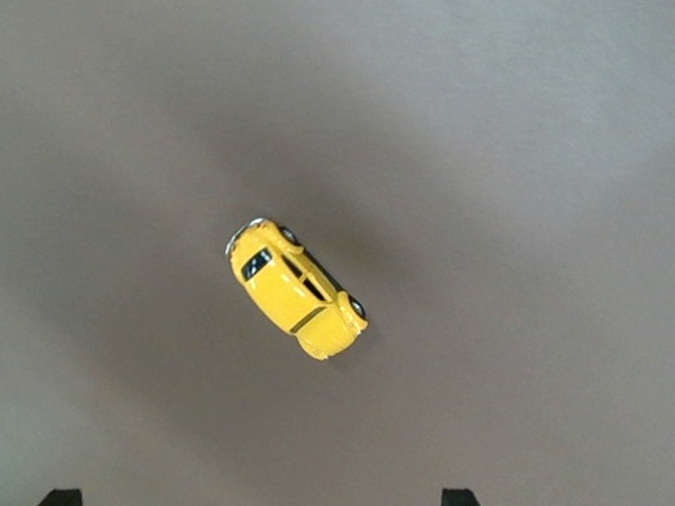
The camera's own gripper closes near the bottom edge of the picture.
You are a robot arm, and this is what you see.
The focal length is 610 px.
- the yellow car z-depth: 38.8 cm.
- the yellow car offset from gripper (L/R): Right: 1.0 cm.
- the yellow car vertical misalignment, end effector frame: Up: 2.4 cm.
